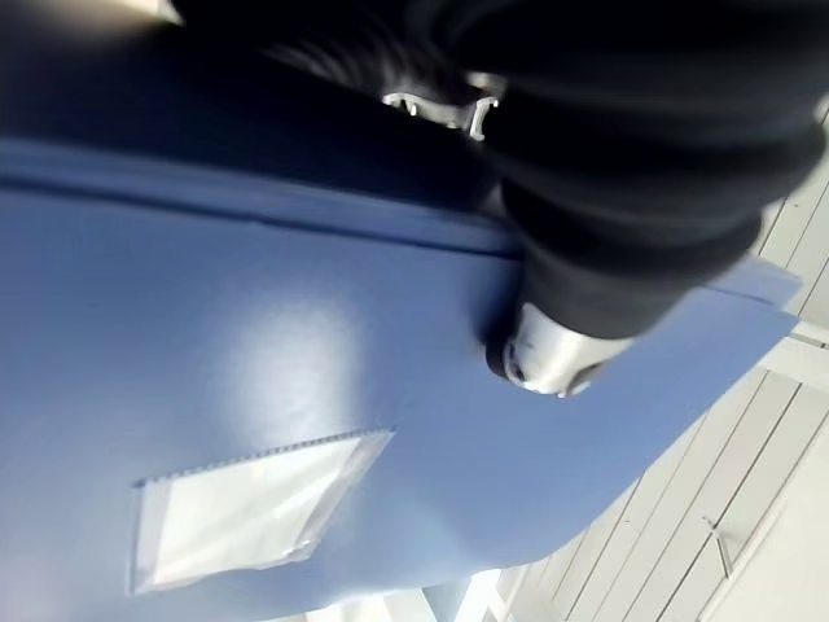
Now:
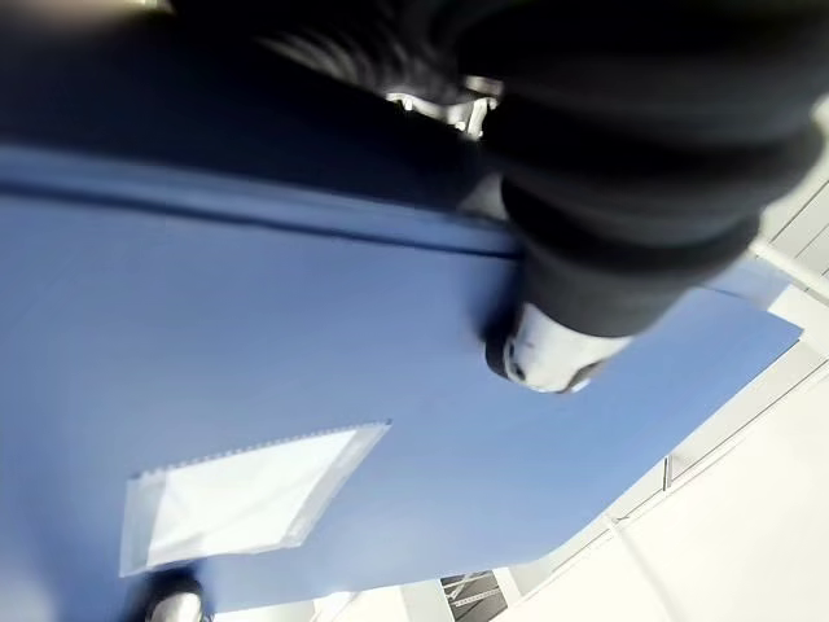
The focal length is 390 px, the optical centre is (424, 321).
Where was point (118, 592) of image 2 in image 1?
out of view
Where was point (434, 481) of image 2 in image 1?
out of view
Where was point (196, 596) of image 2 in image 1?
out of view
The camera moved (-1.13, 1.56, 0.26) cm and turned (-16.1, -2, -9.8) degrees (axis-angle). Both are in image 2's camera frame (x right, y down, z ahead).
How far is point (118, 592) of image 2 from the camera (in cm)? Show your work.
In image 1: out of view, so can't triangulate
Depth by eye ≈ 11.8 cm
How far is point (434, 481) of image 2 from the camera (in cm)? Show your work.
In image 1: out of view, so can't triangulate
Depth by eye ≈ 12.3 cm
